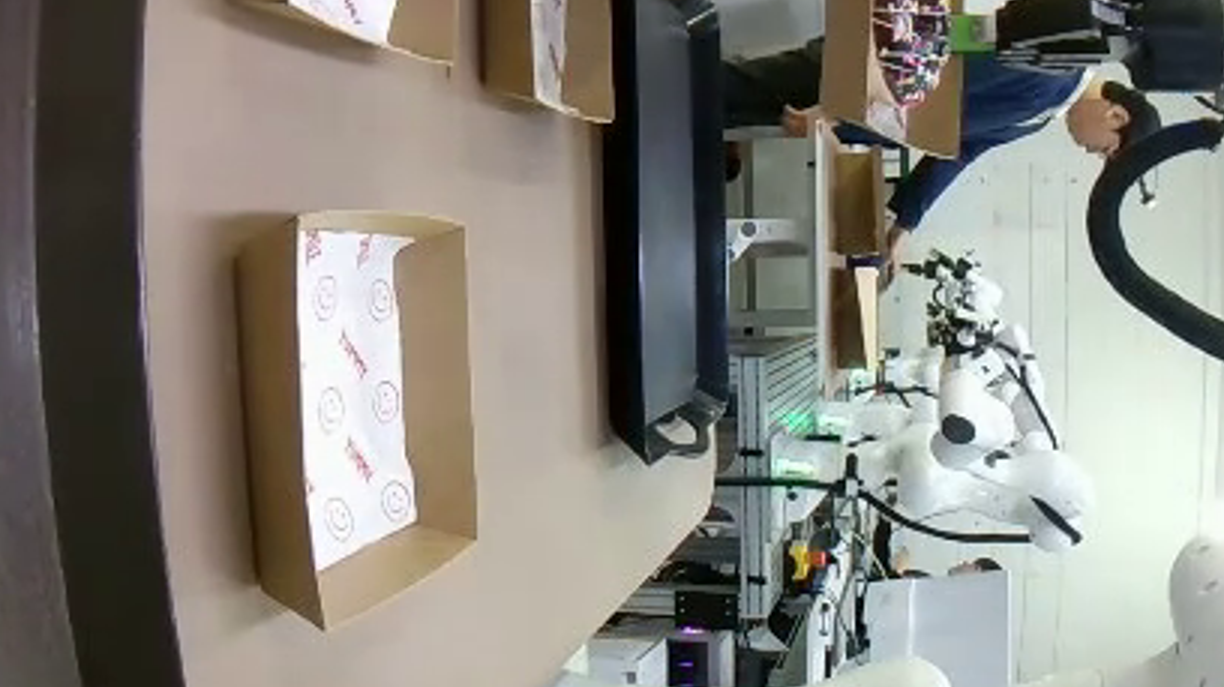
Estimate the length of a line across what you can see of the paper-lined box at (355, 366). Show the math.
Real span ~ 15.7 cm
Endpoints: (348, 210), (367, 609)
Span in the image = sqrt((367 - 348)**2 + (609 - 210)**2) = 399 px
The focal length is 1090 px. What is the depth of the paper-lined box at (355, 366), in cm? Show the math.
Distance from the camera = focal length * real span / span in the image = 1090 * 15.7 / 399 = 42.9 cm
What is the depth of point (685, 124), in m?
0.901
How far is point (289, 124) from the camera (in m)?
0.394
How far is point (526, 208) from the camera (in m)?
0.638
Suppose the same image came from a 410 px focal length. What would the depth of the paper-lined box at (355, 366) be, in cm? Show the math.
Distance from the camera = focal length * real span / span in the image = 410 * 15.7 / 399 = 16.1 cm
